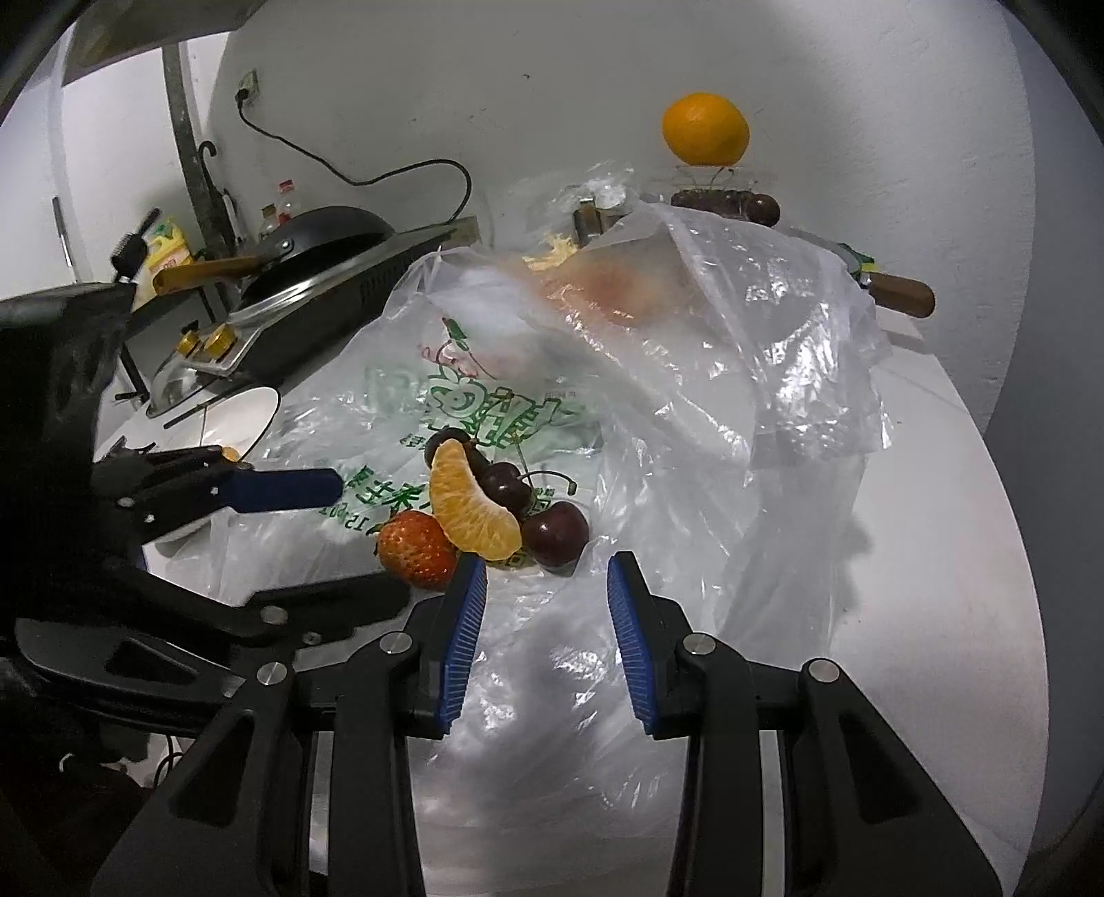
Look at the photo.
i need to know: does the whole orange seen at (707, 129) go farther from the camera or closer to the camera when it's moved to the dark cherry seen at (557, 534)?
Closer.

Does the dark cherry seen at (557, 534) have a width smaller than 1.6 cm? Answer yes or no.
No.

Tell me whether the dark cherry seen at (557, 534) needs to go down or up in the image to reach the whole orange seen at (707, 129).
Up.

